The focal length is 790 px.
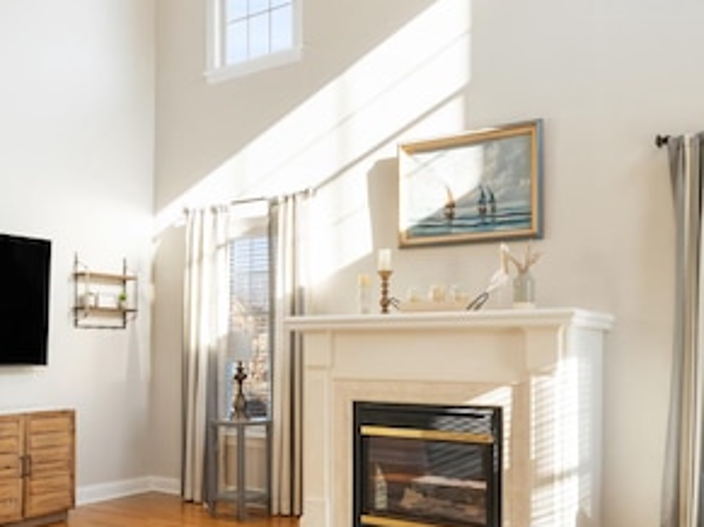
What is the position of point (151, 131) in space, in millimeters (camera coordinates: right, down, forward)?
(-1739, -1115, 7023)

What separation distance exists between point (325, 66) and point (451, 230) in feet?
5.52

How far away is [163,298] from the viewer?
6809 mm

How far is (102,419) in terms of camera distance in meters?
6.30

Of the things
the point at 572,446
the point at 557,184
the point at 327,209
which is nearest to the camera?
the point at 572,446

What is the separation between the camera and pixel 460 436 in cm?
436

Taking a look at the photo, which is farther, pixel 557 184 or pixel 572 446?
pixel 557 184

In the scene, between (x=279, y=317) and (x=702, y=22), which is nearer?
(x=702, y=22)

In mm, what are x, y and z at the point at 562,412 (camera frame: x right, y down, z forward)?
(1107, 787, 4063)

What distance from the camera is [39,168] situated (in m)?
6.08

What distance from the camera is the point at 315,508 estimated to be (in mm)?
4849

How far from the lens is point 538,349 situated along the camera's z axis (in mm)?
4104

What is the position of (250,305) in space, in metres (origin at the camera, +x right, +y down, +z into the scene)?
(-0.80, 0.35, 6.22)

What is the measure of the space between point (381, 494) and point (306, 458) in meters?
0.58

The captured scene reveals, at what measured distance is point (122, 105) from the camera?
6.81m

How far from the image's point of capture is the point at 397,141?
554cm

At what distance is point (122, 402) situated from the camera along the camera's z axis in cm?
648

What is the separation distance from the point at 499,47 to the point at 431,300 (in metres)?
1.70

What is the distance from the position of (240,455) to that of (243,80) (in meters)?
2.98

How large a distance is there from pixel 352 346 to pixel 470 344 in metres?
0.81

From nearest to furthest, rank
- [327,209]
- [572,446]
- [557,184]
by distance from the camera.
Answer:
[572,446], [557,184], [327,209]

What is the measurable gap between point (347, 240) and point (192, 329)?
1.55 m

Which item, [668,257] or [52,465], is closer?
[668,257]
